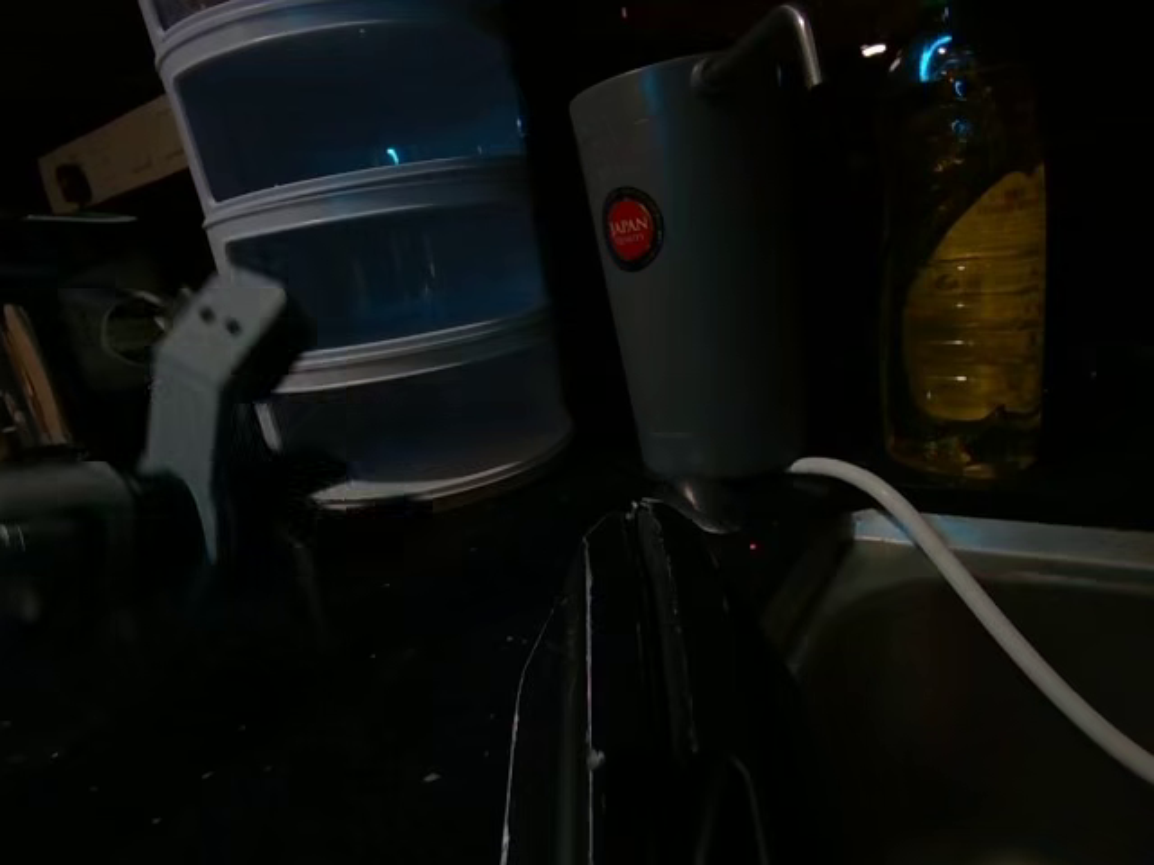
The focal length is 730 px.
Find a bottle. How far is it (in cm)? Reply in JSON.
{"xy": [963, 316], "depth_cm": 39.8}
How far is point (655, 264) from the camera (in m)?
0.413
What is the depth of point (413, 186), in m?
0.437
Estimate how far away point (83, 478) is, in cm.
25.9
